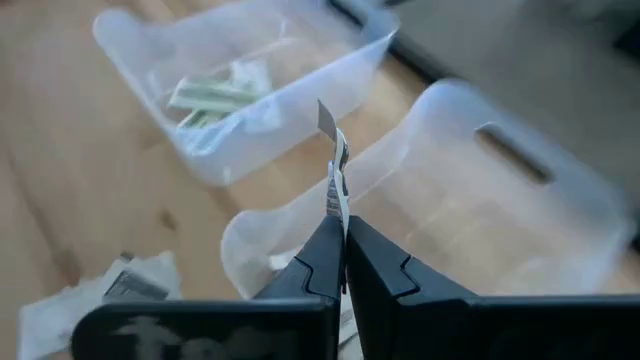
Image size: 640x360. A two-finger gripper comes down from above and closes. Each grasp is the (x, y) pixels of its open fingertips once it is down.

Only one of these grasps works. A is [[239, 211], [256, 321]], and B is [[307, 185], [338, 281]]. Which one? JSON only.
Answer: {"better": "A", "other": "misses"}

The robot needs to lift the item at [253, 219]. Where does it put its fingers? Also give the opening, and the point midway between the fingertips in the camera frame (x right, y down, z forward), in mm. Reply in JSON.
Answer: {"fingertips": [[214, 245], [278, 259]], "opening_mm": 36, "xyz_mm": [-39, 41, 179]}

